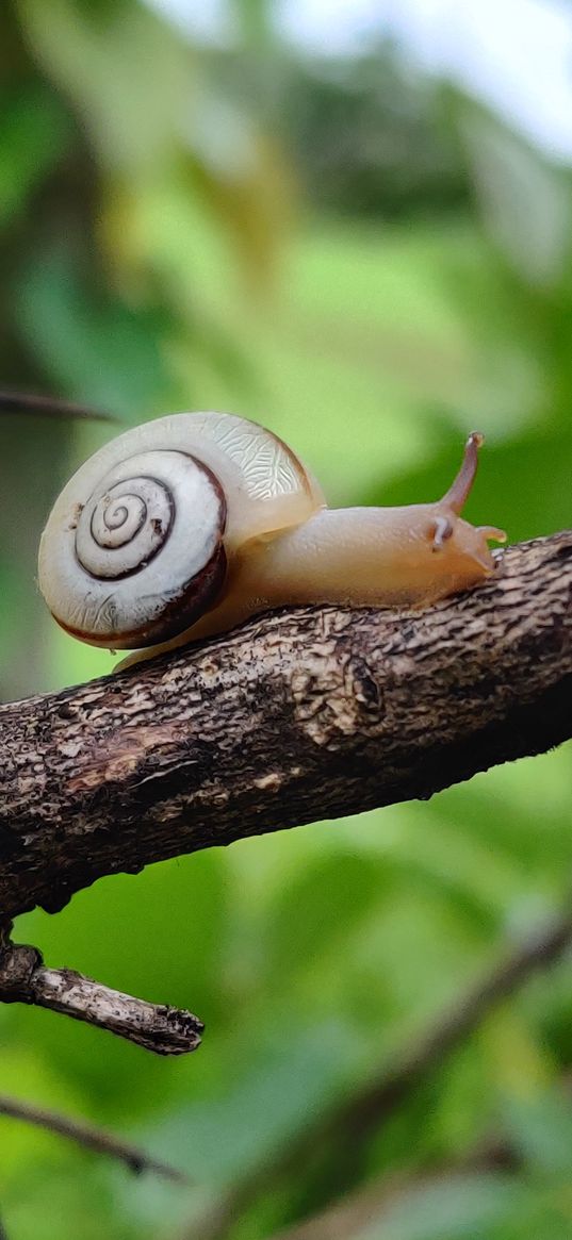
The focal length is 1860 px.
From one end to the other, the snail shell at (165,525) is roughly 0.015 m.
